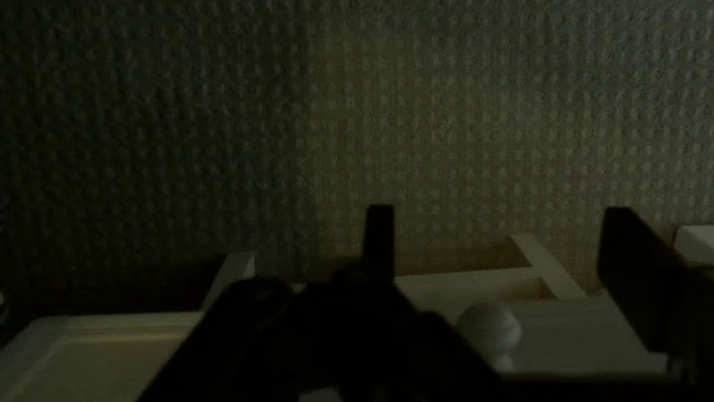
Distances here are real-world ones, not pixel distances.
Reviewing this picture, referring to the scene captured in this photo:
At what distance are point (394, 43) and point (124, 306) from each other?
1.424 feet

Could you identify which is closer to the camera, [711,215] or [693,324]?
[693,324]

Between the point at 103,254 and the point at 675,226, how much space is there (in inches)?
26.19

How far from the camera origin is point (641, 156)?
0.668 metres

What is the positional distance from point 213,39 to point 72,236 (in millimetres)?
276

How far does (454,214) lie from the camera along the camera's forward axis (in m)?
0.687

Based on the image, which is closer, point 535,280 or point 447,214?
point 535,280

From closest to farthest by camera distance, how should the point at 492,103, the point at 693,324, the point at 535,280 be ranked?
the point at 693,324 < the point at 535,280 < the point at 492,103

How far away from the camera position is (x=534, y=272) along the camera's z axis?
0.605 meters

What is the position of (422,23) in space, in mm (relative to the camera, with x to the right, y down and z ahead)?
(69, -188, 620)

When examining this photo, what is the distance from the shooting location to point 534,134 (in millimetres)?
659

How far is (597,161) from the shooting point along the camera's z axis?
670 millimetres

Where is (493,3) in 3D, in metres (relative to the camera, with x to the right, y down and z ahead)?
(0.144, -0.208, 0.615)

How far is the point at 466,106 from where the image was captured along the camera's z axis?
64.8 cm

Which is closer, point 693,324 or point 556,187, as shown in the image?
point 693,324

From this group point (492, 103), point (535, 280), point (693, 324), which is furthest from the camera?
point (492, 103)

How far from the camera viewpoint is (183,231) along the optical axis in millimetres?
690

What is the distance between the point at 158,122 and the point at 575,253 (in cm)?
49.7

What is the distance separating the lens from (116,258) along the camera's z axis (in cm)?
70.0

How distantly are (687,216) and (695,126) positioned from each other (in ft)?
0.354

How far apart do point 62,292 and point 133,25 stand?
0.319 meters

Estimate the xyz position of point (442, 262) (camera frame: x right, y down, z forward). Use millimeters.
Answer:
(102, 72, 705)

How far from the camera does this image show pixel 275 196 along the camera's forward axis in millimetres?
678
